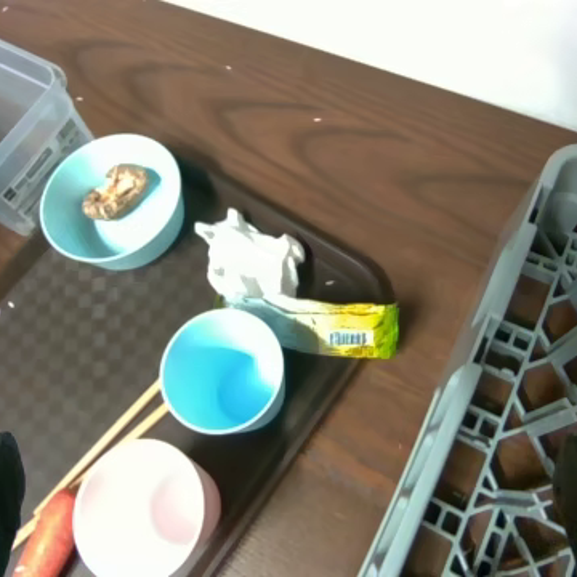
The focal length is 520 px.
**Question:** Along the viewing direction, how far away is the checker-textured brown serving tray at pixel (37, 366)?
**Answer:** About 42.5 cm.

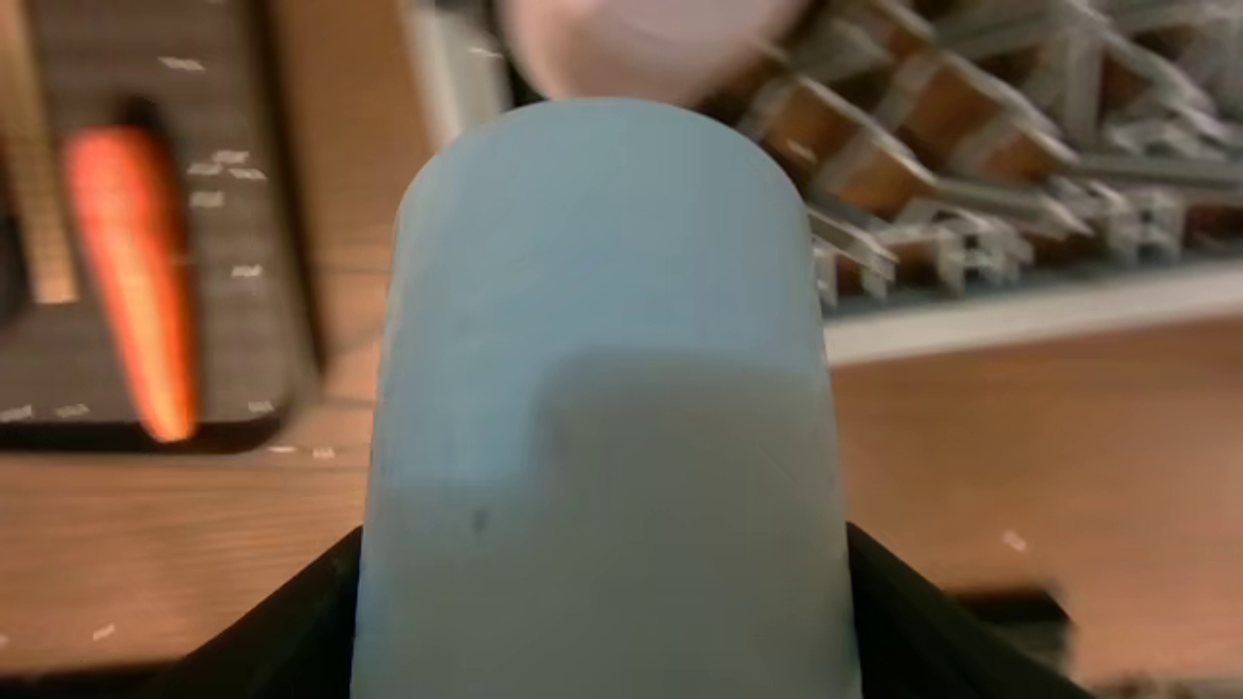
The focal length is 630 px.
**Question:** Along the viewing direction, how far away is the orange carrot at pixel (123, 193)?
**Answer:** About 24.2 cm.

